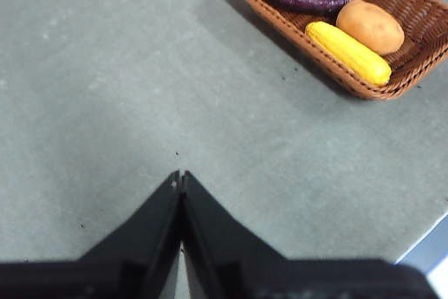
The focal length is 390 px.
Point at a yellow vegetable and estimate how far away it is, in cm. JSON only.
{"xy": [366, 62], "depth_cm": 50.2}
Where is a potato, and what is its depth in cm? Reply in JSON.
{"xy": [361, 19], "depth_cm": 53.6}
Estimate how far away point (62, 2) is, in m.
0.681
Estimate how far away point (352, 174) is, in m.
0.486
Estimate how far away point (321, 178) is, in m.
0.486
